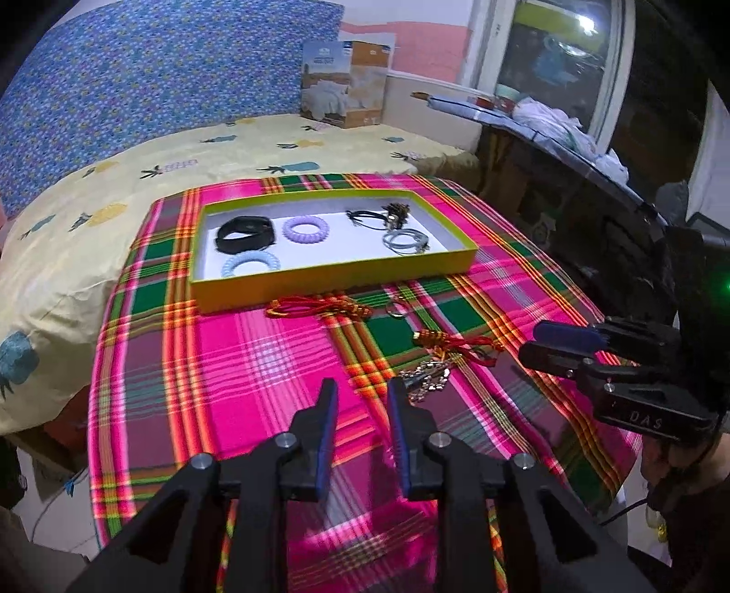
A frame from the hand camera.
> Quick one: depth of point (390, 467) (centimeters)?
About 14.8cm.
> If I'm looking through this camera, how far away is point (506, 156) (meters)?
About 0.872m.
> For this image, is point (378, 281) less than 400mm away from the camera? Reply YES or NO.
YES
